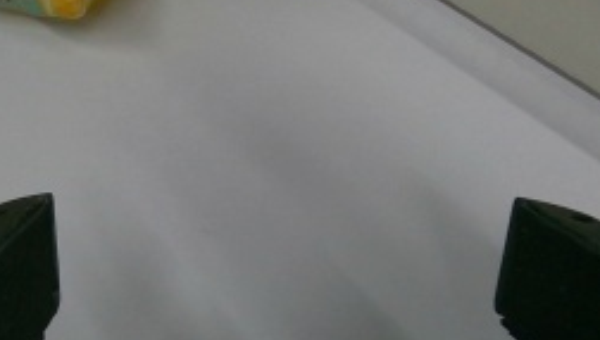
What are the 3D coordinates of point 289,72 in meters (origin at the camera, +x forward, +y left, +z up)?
(0.165, 0.004, 0.031)

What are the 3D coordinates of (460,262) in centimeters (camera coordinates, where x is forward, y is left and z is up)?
(13.8, -4.0, -2.4)

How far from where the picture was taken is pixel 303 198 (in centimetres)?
14.3

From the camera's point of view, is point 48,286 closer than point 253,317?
Yes

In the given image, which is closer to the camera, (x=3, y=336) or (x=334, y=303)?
(x=3, y=336)

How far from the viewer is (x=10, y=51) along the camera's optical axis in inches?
6.31

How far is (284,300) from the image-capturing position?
129 millimetres

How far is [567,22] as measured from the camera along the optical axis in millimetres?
158

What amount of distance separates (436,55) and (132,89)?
97 millimetres

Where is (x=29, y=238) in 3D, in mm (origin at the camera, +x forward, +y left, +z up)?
(71, 40, -10)

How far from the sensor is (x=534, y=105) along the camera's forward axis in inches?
6.51

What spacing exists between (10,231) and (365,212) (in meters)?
0.094

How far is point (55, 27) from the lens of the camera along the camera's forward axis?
0.167 metres

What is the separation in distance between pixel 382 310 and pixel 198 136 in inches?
2.73

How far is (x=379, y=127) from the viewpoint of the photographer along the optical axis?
0.157m

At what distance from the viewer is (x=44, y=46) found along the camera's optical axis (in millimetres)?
162

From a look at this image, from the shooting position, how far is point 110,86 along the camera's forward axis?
15.6 centimetres

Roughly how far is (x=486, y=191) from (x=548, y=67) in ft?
0.169

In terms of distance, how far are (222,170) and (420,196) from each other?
0.055 meters

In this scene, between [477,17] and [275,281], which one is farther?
[477,17]

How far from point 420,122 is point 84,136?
99 mm

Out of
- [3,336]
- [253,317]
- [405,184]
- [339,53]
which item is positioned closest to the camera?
[3,336]

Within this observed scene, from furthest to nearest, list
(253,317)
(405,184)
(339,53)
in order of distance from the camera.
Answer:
(339,53), (405,184), (253,317)
